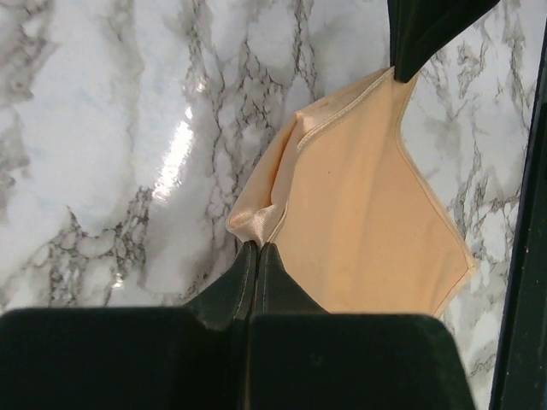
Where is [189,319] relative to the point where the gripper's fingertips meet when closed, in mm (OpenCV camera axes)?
(-4, -6, -110)

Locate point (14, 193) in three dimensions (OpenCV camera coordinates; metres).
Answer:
(-0.172, -0.010, 0.217)

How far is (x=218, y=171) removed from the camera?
0.266 metres

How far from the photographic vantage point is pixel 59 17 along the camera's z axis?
0.240 m

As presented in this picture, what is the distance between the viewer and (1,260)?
0.211 metres

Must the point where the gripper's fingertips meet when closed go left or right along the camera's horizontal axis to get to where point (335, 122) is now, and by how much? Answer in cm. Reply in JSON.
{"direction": "right", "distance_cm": 4.9}

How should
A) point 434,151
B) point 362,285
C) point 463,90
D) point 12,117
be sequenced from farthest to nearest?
point 463,90 > point 434,151 > point 362,285 > point 12,117

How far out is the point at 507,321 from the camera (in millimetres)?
359

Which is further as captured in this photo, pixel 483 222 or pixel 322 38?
pixel 483 222

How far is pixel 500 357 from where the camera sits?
349mm

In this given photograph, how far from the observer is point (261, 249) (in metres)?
0.135

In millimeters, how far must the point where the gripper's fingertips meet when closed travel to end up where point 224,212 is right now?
121

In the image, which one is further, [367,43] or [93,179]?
[367,43]

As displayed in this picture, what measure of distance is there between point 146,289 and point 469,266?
30.6 centimetres

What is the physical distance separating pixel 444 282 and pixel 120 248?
0.291 metres

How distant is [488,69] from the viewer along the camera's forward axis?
395 millimetres

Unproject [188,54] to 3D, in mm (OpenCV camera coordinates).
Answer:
(-71, -126, 270)

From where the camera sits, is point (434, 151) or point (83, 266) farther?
point (434, 151)

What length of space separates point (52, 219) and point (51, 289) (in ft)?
0.154

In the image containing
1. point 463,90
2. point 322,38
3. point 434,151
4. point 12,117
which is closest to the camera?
point 12,117

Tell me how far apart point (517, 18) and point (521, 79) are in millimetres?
83

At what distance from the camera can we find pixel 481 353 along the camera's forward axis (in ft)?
1.114

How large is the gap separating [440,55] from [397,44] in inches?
6.83

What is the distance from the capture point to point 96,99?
242 millimetres

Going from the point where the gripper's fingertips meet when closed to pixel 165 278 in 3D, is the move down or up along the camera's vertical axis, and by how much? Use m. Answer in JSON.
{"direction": "down", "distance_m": 0.031}

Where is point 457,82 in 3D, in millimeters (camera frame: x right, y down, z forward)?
(205, -143, 374)

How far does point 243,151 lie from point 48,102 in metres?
0.142
